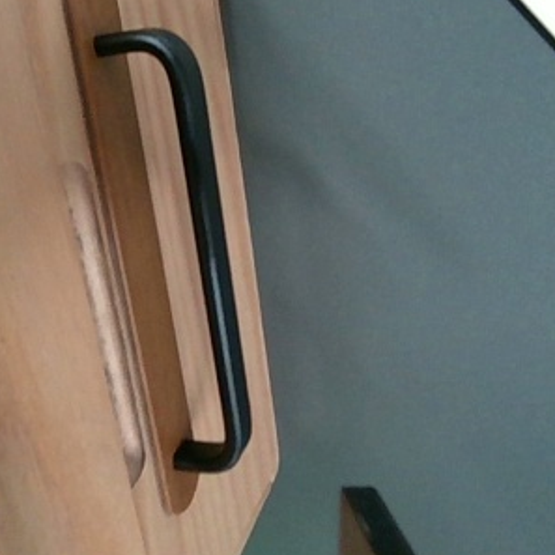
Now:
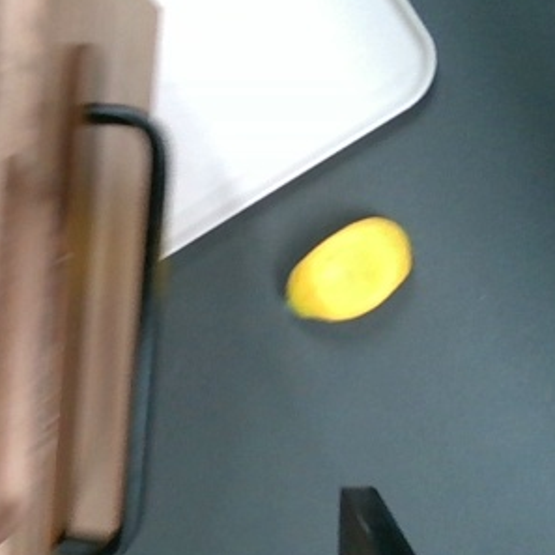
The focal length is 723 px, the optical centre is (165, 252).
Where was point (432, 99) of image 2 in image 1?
out of view
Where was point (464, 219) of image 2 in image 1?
out of view
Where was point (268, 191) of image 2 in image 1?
out of view
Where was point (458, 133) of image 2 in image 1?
out of view
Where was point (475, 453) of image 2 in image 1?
out of view
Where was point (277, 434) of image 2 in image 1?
out of view
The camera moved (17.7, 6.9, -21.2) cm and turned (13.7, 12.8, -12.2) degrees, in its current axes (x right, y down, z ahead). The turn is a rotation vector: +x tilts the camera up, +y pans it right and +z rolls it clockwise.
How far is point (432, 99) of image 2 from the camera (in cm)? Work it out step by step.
Same point in image 1: out of view, so can't triangulate
Depth by eye ≈ 47.3 cm
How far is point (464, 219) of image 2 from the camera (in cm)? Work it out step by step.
Same point in image 1: out of view, so can't triangulate
Depth by eye ≈ 47.2 cm
